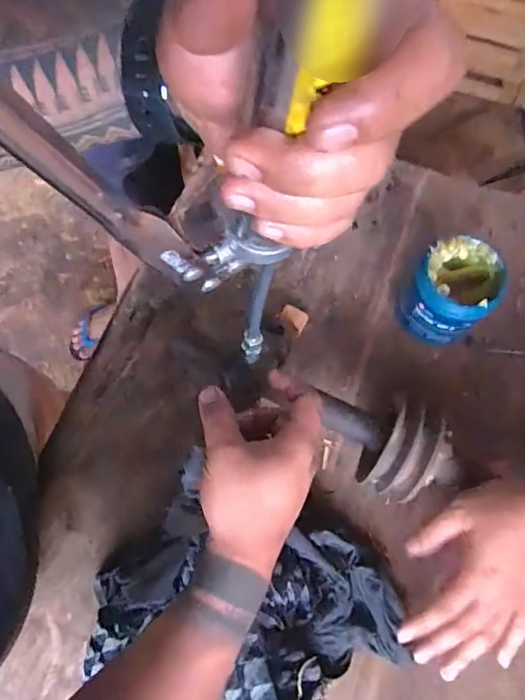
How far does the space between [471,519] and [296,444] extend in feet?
0.605

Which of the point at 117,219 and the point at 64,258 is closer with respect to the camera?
the point at 117,219

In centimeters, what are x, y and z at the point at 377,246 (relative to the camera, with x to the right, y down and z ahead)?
(14.2, -12.8, 60.5)

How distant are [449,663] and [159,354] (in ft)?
1.330

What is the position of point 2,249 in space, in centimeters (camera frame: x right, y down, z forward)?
(-76.3, -29.5, 144.0)

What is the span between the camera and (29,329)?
137.3 centimetres

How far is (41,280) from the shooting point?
1418 mm

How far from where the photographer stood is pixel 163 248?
8.65 inches

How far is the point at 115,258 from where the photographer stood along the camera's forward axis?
58.18 inches

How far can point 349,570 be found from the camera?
0.465 metres

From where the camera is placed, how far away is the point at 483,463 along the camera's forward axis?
0.468 meters

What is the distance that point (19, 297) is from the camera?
4.648 feet

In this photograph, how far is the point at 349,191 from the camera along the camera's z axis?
0.186m

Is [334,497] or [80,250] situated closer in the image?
[334,497]

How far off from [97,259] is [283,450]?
1253 millimetres

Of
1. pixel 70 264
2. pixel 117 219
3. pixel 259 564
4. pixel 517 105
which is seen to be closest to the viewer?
pixel 117 219

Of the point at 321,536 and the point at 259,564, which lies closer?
the point at 259,564

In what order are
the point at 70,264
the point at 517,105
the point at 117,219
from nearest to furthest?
the point at 117,219
the point at 70,264
the point at 517,105

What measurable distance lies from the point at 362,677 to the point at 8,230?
144.8 centimetres

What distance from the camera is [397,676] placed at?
18.28 inches

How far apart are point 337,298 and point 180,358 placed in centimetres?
20.3

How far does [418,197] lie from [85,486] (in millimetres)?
531

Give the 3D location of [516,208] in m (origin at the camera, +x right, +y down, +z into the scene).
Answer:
(0.335, -0.187, 0.648)
